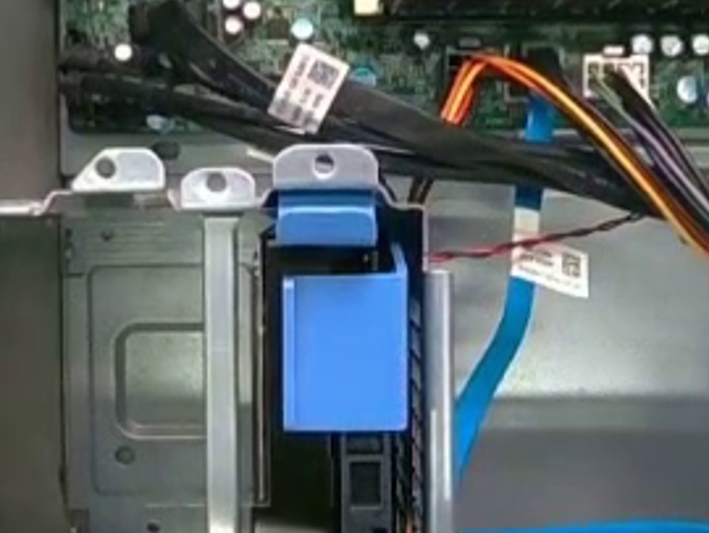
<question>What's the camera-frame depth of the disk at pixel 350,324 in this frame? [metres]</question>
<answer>Approximately 0.18m.</answer>
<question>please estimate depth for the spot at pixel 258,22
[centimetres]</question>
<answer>The depth is 31cm.</answer>
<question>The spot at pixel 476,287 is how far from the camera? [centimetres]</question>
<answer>The depth is 34cm.</answer>
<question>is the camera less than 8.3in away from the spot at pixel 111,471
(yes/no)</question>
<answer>No.</answer>
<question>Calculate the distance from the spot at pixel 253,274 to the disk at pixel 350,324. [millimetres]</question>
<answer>Just about 20mm.</answer>
